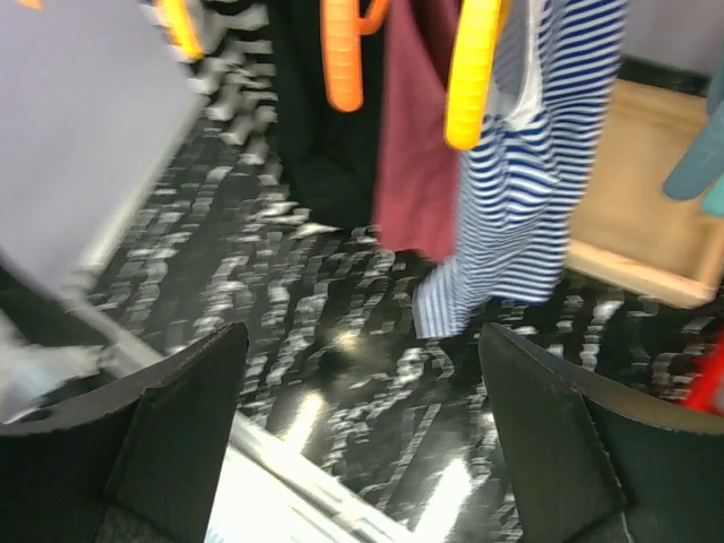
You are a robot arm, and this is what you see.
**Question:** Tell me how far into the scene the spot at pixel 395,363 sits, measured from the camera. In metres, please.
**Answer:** Estimated at 0.59 metres.

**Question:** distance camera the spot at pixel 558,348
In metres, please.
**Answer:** Roughly 0.55 metres from the viewpoint.

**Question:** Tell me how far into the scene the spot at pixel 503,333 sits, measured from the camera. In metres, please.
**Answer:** The camera is 0.13 metres from the spot at pixel 503,333.

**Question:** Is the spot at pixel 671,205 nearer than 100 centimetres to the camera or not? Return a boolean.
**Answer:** true

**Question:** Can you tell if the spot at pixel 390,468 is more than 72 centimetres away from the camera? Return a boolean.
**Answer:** false

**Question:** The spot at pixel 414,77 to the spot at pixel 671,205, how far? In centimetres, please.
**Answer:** It's about 41 centimetres.

